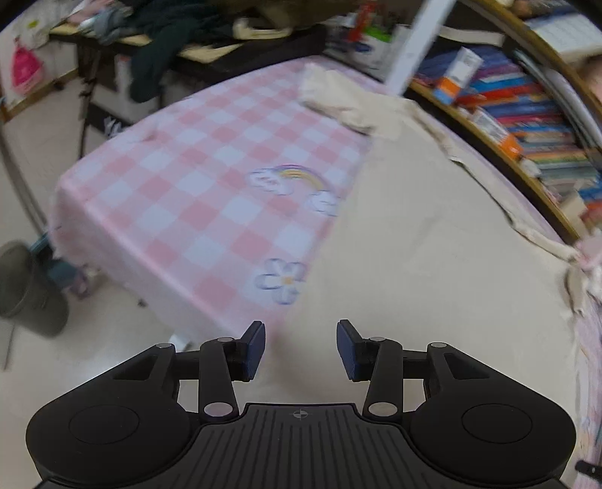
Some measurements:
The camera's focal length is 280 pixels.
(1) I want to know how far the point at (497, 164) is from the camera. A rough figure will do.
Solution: The point at (497, 164) sits about 0.53 m away.
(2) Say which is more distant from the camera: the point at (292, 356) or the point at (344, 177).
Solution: The point at (344, 177) is the farther one.
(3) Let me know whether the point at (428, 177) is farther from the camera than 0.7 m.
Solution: no
